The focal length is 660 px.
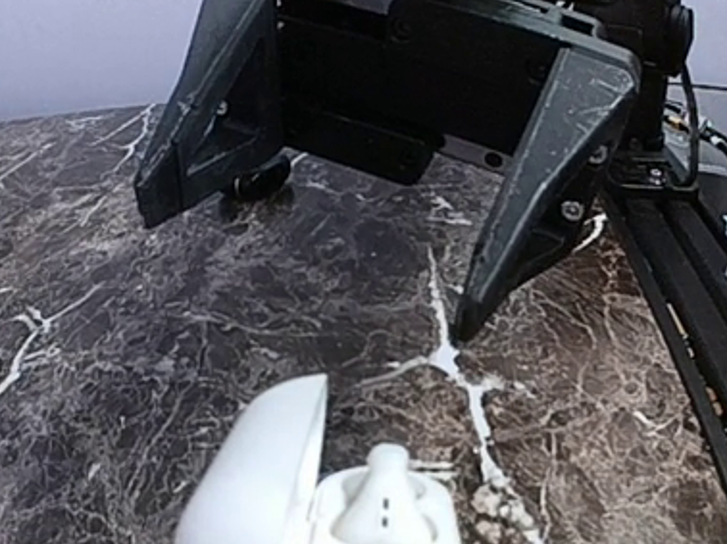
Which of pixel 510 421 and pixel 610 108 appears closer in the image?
pixel 610 108

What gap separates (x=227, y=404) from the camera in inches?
11.07

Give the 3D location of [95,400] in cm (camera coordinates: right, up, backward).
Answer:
(-12.5, -5.8, -28.5)

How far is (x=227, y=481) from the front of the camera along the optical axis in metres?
0.078

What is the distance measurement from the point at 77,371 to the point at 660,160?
1.394 feet

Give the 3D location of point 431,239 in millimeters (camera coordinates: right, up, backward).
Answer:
(41, 20, -395)

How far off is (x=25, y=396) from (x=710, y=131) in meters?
0.534

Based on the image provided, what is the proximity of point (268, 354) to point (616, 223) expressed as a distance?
0.247 m

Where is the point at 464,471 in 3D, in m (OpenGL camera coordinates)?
(0.039, -0.076, -0.243)

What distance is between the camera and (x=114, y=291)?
1.189 feet

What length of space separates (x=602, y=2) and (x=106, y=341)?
0.971 feet

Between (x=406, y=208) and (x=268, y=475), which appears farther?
(x=406, y=208)

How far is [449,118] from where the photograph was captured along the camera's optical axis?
7.82 inches

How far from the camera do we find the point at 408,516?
9.5cm

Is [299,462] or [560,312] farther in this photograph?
[560,312]

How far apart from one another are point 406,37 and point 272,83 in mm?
45

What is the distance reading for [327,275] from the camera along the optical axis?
0.365m

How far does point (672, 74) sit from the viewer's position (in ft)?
1.430

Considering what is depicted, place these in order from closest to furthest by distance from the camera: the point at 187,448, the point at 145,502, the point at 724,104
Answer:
the point at 145,502
the point at 187,448
the point at 724,104

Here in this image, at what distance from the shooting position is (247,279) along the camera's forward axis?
36.6 cm

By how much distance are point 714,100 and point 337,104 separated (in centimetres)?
58.1

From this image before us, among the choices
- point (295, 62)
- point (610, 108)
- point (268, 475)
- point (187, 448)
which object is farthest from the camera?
point (187, 448)

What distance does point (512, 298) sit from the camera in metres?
0.340
